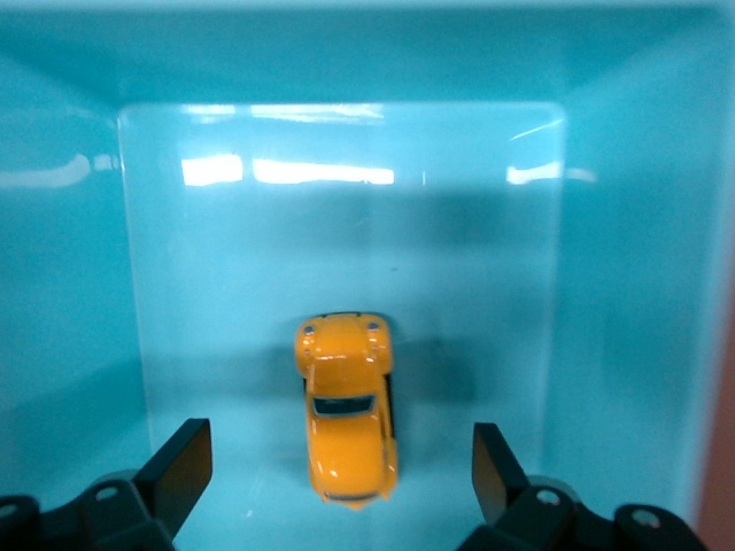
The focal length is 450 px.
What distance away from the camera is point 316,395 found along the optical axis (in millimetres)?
217

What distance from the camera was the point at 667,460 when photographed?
0.162 metres

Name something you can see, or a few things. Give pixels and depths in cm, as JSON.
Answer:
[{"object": "car", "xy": [348, 419], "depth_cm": 21.0}]

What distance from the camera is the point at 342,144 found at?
222 millimetres

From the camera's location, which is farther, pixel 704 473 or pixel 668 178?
pixel 704 473

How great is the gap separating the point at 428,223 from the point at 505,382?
0.097 m

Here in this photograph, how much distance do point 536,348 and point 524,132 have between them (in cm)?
11.2

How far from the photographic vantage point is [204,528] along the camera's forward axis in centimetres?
26.3

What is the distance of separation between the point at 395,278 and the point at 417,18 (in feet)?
0.428

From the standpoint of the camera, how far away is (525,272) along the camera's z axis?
0.757 ft

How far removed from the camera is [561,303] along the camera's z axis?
22.6cm

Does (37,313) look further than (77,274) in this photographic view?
No

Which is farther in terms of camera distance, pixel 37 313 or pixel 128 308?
pixel 128 308

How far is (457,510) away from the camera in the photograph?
0.857 feet

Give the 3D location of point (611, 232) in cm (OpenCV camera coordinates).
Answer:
(10.2, -2.0, 18.8)

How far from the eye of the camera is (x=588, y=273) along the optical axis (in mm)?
205

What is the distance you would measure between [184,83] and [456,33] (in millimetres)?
116

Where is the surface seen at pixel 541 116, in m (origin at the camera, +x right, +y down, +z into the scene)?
(0.083, -0.080, 0.215)
